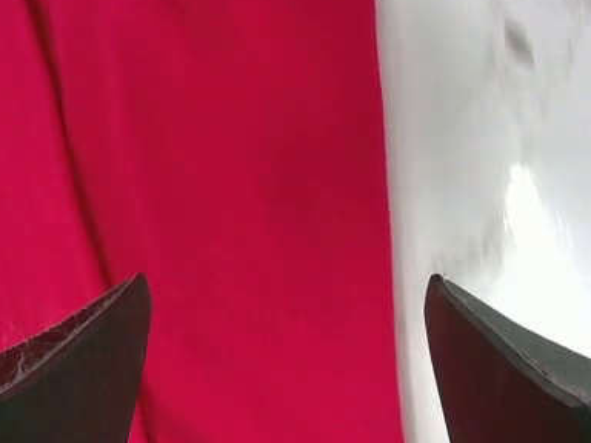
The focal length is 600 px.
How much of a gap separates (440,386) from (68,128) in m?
0.153

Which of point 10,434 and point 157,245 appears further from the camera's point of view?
point 157,245

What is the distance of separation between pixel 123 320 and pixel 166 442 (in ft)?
0.397

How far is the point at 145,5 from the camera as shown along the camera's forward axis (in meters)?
0.198

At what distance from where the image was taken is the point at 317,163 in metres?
0.197

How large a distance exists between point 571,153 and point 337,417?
0.118 metres

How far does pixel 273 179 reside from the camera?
20.2 cm

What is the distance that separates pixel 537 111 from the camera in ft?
0.602

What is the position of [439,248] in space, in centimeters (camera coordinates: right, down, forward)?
(4.7, 0.9, 19.7)

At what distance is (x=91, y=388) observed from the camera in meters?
0.107

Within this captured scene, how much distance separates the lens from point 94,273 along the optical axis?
221 mm

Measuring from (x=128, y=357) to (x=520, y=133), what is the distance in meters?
0.132

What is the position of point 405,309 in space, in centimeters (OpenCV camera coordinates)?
(3.7, 3.0, 20.3)

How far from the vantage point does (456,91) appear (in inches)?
7.38

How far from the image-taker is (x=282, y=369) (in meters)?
0.215

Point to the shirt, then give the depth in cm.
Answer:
[140,73], 20.2 cm

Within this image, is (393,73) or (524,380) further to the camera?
(393,73)
